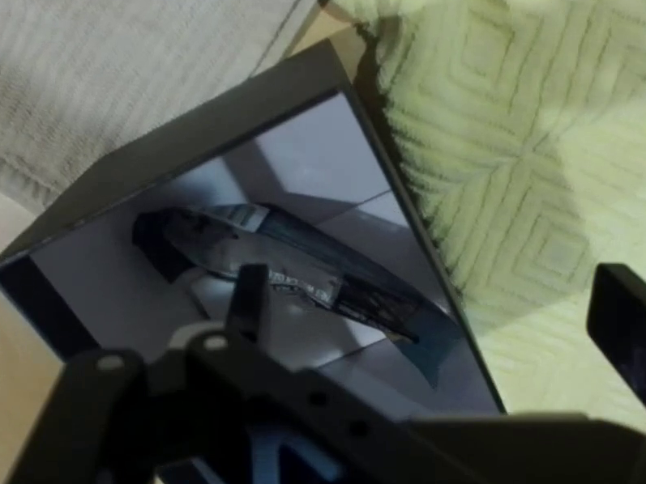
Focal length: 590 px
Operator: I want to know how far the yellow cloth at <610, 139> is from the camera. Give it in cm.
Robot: 27.4 centimeters
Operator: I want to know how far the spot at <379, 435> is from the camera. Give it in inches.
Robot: 3.3 inches
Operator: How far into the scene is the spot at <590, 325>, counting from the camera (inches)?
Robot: 6.3 inches
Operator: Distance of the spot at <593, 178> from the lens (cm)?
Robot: 28.1 centimeters
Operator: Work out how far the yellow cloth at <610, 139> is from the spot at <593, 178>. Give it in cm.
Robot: 1.9 centimeters
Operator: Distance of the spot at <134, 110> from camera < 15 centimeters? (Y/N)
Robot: N
